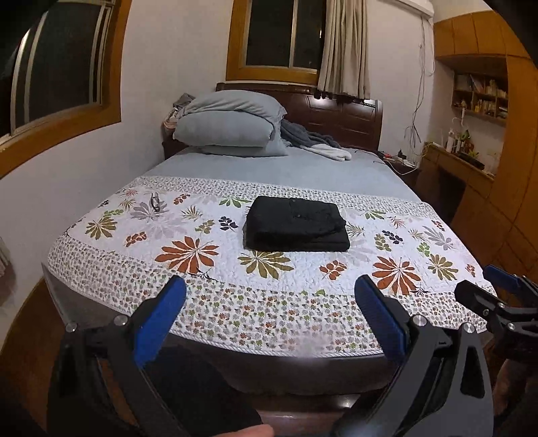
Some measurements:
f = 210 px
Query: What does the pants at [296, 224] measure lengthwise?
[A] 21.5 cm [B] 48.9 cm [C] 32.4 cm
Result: C
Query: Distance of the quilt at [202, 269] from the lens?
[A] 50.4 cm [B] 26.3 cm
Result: A
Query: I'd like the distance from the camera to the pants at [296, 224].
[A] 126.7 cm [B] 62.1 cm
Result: B
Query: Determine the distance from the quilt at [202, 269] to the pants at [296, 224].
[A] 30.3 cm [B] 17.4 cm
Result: A
